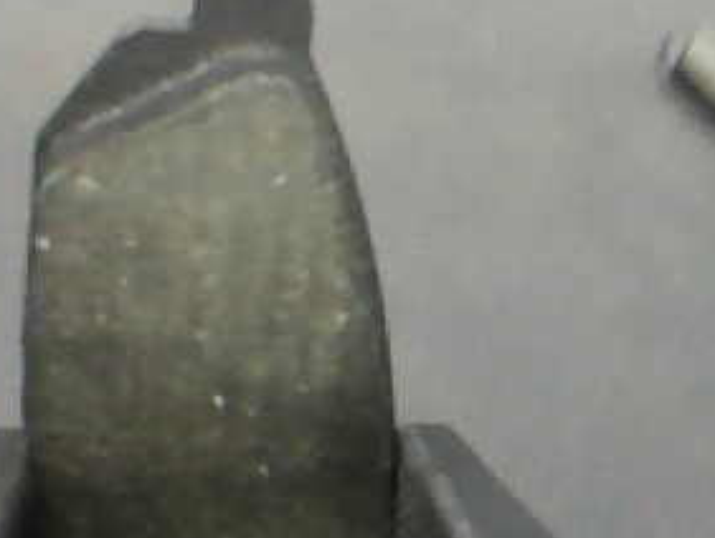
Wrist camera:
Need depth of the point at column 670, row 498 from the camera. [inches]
15.5 in.
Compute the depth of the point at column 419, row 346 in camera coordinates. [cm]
40.3 cm.
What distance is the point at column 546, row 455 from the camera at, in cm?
39.1 cm.
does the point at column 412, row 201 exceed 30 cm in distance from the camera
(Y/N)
Y.
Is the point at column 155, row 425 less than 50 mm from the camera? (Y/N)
N.
